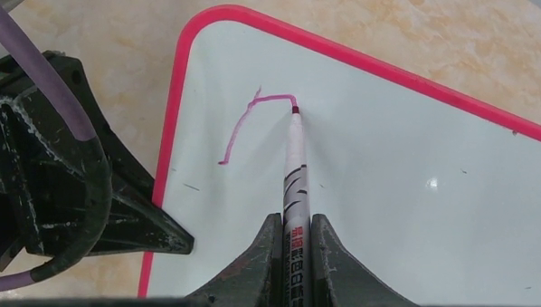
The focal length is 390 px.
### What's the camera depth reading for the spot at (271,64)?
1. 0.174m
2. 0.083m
1

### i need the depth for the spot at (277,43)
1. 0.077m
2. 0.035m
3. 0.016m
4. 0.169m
4

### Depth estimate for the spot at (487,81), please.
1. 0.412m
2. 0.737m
1

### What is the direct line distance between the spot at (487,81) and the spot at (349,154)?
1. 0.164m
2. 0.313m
2

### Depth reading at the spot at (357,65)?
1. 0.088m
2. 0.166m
2

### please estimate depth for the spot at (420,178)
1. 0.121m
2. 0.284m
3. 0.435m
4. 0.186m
4

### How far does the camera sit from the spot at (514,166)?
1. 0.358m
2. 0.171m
2

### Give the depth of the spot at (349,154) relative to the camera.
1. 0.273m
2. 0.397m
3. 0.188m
3

